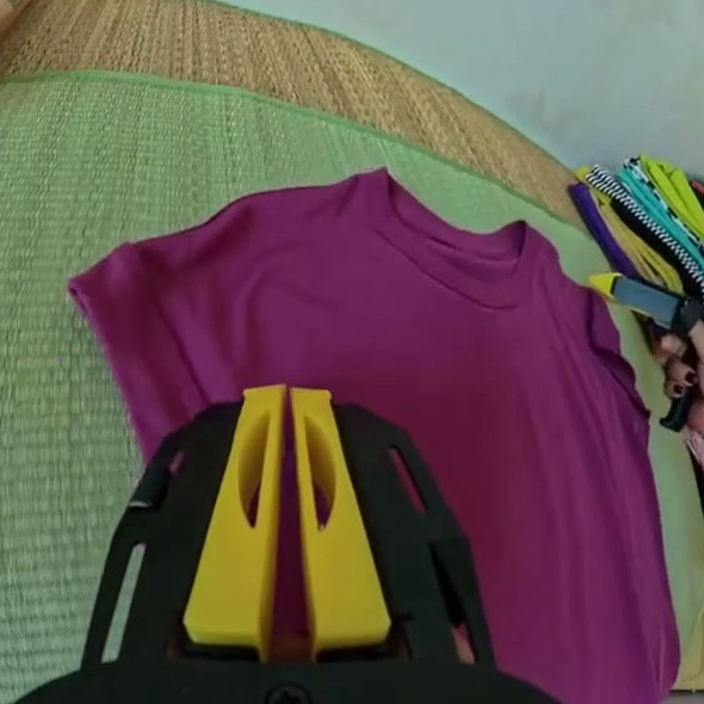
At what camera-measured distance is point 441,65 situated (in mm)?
608

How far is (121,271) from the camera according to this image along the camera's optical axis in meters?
0.179

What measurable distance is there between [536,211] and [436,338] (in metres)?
0.416

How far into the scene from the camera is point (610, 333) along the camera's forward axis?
0.522m

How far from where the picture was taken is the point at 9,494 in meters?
0.123

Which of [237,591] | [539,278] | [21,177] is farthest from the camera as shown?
[539,278]

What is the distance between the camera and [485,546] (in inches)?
9.82

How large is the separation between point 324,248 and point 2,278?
0.682 ft

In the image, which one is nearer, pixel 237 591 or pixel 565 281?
pixel 237 591

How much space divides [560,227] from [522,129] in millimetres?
318

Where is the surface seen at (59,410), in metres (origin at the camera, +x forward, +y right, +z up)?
(0.152, -0.137, -0.024)

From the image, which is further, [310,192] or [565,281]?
[565,281]

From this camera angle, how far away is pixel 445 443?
0.266m

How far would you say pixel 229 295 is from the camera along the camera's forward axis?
0.221m

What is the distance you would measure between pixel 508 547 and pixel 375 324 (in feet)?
0.624

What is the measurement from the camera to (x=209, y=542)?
0.223 feet

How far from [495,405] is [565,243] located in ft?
1.403

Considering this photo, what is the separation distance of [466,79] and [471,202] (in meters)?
0.388

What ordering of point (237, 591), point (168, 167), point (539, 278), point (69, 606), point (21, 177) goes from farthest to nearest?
point (539, 278)
point (168, 167)
point (21, 177)
point (69, 606)
point (237, 591)

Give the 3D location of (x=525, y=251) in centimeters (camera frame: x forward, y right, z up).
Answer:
(43.8, 20.2, 11.9)

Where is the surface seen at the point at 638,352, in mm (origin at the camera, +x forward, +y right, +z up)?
(617, 516, 15)

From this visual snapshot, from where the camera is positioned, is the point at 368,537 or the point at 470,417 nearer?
the point at 368,537

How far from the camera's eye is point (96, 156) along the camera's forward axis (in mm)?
221
